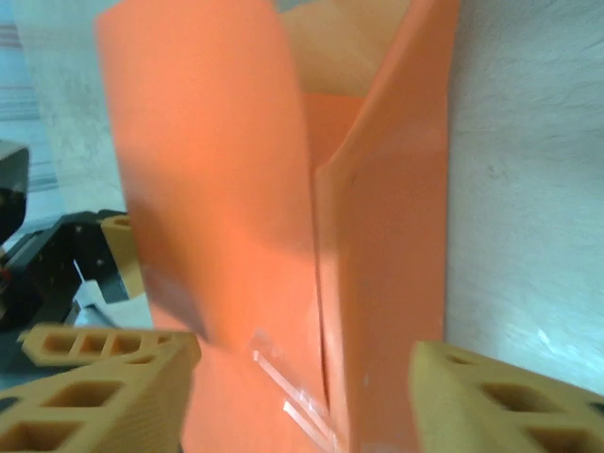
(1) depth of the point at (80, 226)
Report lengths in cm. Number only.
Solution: 23.0
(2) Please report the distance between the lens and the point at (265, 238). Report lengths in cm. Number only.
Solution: 11.9
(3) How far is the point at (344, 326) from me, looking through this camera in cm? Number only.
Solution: 10.8
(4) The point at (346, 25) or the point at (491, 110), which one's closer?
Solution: point at (491, 110)
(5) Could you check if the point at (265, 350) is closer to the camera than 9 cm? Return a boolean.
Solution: False
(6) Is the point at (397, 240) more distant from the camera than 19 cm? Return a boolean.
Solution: False
